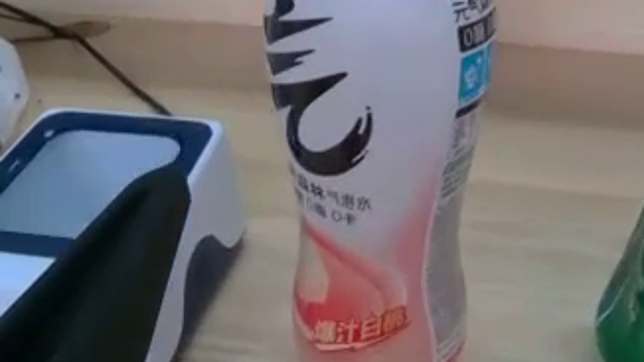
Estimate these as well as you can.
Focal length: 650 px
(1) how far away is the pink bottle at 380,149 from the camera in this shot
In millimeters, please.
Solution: ~172 mm.
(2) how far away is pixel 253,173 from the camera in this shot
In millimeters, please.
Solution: ~411 mm.
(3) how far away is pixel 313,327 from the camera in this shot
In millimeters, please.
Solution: ~228 mm.
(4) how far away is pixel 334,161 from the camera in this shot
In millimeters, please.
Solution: ~178 mm.
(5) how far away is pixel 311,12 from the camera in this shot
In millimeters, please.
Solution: ~160 mm.
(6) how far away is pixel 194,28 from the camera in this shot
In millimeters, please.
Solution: ~620 mm.
